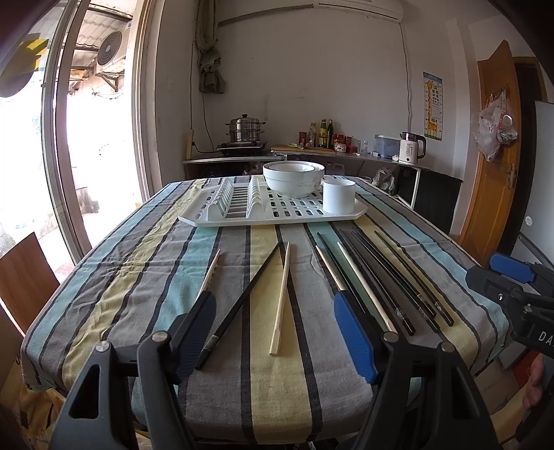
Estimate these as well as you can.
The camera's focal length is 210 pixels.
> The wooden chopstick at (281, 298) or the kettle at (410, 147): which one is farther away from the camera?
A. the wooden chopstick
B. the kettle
B
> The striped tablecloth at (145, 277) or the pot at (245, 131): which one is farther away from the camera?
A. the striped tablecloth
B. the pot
B
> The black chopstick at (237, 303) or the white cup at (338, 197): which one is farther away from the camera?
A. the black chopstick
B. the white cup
B
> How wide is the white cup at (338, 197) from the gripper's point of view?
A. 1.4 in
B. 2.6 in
B
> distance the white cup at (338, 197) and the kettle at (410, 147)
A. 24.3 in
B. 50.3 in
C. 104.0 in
B
